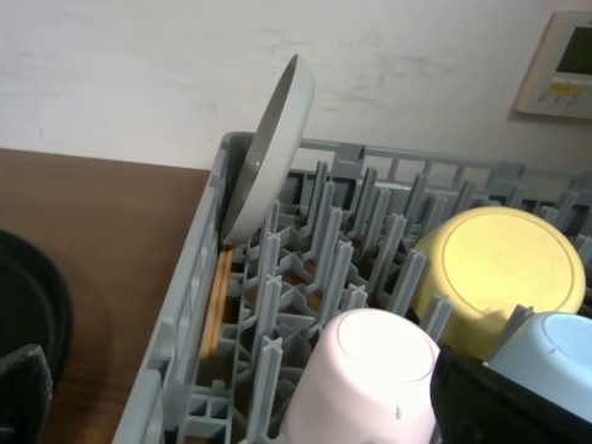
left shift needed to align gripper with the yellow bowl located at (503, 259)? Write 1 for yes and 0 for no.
0
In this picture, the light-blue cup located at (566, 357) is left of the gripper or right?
right
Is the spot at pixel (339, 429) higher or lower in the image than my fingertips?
The spot at pixel (339, 429) is lower in the image.
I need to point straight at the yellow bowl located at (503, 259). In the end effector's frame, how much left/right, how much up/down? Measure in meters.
The in-plane displacement from the gripper axis to the yellow bowl located at (503, 259) amounts to 0.188 meters to the right and 0.072 meters down.
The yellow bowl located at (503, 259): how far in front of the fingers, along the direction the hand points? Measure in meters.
Looks like 0.176 meters.
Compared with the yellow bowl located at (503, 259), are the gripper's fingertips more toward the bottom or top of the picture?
The gripper's fingertips are nearer the bottom of the picture than the yellow bowl located at (503, 259).
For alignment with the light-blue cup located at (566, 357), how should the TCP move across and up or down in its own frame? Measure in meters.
Go 0.156 meters to the right and 0.066 meters down.
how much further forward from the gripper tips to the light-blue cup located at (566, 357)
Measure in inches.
Still 2.9 inches.
